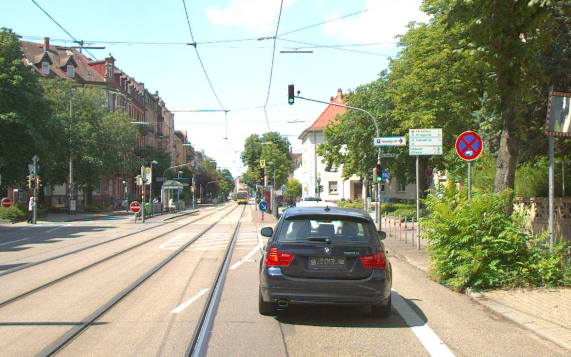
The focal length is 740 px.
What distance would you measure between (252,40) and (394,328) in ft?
42.4

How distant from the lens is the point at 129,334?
8.41 meters

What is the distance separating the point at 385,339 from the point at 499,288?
5.06 metres

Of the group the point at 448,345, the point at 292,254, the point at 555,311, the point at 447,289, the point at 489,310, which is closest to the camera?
the point at 448,345

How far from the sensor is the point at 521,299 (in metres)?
11.8

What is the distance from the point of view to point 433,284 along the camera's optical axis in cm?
1429

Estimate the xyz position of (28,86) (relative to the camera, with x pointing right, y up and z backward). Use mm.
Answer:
(-19388, 6649, -56809)

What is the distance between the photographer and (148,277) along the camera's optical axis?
14541 mm

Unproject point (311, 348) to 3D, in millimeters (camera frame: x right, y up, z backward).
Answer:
(268, -1676, -7644)

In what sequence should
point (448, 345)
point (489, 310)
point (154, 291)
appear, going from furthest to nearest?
1. point (154, 291)
2. point (489, 310)
3. point (448, 345)

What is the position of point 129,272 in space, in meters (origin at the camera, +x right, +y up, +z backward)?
(-3.28, -1.87, -15.67)

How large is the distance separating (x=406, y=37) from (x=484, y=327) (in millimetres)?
36838

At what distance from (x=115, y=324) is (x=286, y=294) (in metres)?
2.16

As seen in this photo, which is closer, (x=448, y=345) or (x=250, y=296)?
(x=448, y=345)

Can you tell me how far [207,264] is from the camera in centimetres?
1717

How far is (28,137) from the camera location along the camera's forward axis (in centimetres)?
5473

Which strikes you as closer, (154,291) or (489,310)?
(489,310)

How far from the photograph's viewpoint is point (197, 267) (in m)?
16.6

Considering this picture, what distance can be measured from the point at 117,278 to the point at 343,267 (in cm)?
666

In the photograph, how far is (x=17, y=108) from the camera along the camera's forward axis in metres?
55.1

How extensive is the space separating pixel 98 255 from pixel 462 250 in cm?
1109

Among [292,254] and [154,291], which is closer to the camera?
[292,254]

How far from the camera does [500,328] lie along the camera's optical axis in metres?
9.36
